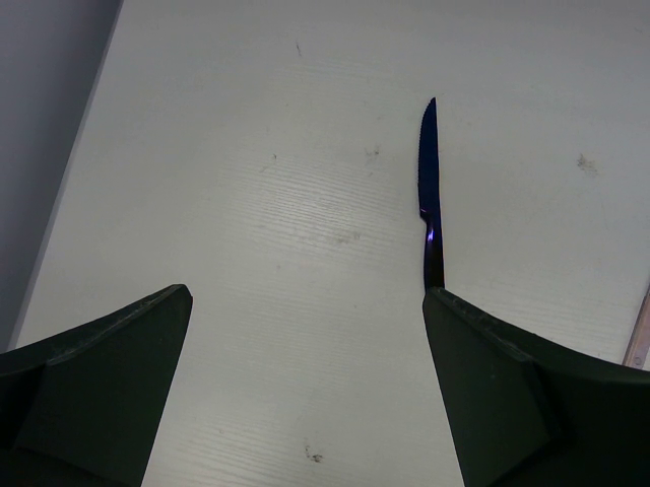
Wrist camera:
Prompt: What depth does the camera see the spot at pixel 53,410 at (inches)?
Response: 2.9 inches, roughly.

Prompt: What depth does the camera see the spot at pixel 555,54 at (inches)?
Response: 14.9 inches, roughly.

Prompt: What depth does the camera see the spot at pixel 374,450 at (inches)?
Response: 12.9 inches, roughly.

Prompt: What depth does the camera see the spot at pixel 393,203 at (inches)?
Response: 14.2 inches, roughly.

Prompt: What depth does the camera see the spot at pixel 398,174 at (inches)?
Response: 14.4 inches, roughly.

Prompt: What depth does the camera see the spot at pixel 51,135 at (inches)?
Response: 15.8 inches, roughly.

